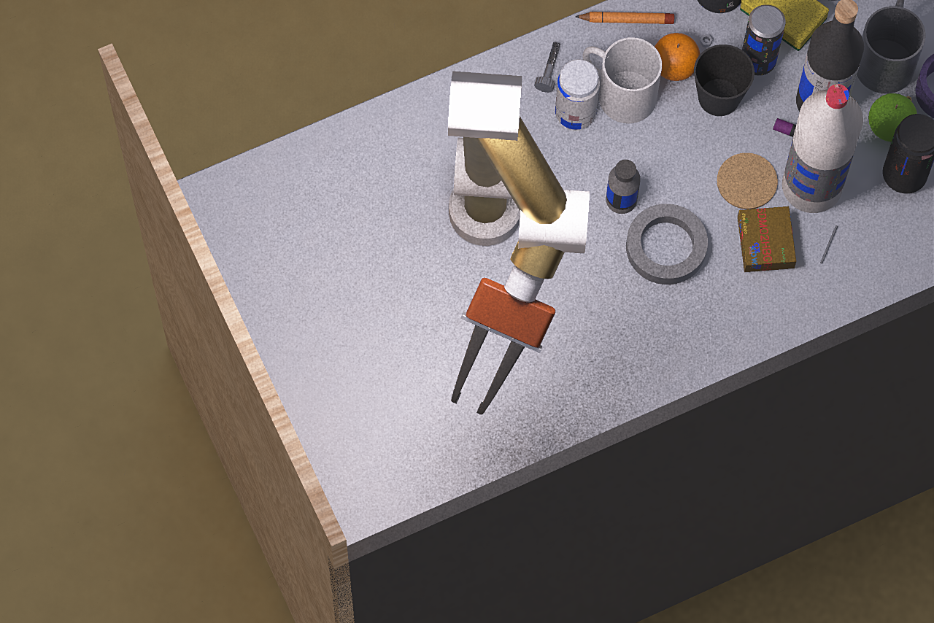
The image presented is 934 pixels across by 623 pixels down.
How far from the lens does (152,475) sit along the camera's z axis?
499.9cm

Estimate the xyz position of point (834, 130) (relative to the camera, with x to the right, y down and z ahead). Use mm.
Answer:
(501, -247, 4242)

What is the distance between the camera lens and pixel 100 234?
514.8cm

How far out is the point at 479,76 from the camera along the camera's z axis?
382.7 centimetres

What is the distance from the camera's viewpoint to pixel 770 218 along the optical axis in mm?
4445

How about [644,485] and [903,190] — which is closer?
[644,485]

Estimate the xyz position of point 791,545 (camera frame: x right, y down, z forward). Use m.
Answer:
(0.513, 0.370, 4.919)

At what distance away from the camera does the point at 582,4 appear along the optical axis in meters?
5.307

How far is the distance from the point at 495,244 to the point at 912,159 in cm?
60.4

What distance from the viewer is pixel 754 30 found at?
4.436 m

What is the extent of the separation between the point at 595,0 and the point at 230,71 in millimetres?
634

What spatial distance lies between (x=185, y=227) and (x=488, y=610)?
2.675ft

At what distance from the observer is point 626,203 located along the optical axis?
4.442 meters

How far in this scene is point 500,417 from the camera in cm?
436.4

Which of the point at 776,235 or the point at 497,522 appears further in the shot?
the point at 776,235

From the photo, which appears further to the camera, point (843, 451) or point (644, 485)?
point (843, 451)

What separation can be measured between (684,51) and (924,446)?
0.731 meters
